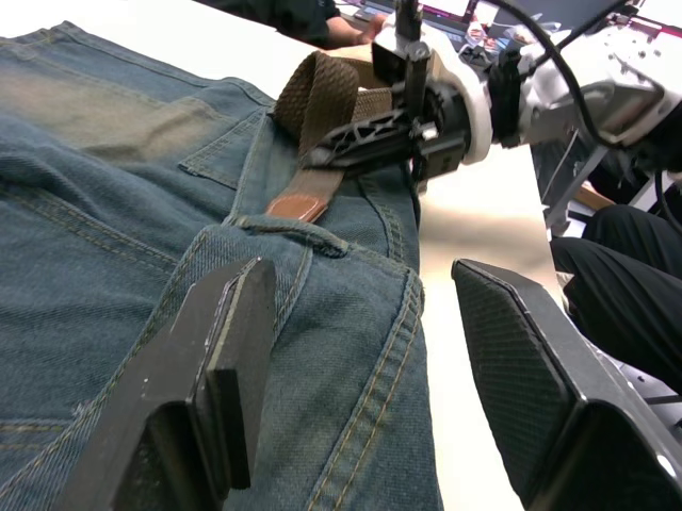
Query: Determine whether the point at <509, 419> is positioned farther from the camera than the point at <230, 91>.
Result: No
Query: How far from the point at <509, 419> is the point at <476, 106>, in centimetres?
Result: 22.5 cm
Query: What's the camera depth reading for the point at <610, 290>, in centimetres?
Result: 76.7 cm
Query: Is the separation between the point at <283, 375> and the camera under 20 cm?
Result: Yes
Query: For this image, is the camera closer to the point at <317, 424> or not, when compared with the point at <476, 106>?
Result: Yes
